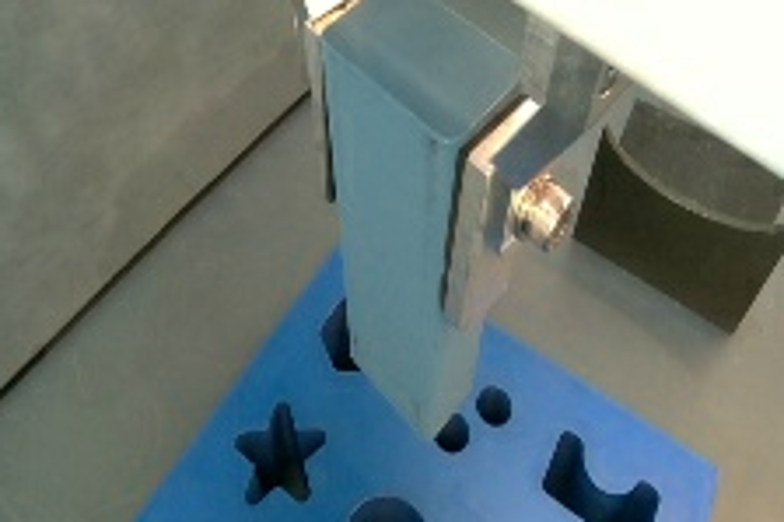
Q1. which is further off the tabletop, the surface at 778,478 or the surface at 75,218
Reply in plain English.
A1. The surface at 75,218 is higher.

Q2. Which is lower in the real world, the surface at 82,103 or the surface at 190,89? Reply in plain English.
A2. It's the surface at 190,89.

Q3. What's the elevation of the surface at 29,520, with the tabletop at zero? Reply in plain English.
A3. It's 0.0cm up.

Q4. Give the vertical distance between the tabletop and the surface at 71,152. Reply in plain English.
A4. Its height is 5.7cm.

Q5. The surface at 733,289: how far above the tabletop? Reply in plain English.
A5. It's 2.7cm up.

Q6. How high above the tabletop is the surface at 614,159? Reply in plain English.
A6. Its height is 6.1cm.

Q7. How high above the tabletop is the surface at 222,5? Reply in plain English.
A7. It's 6.9cm up.

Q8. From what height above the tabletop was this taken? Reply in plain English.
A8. It's 29.4cm up.

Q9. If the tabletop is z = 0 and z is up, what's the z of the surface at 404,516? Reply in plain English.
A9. It's 3.9cm up.

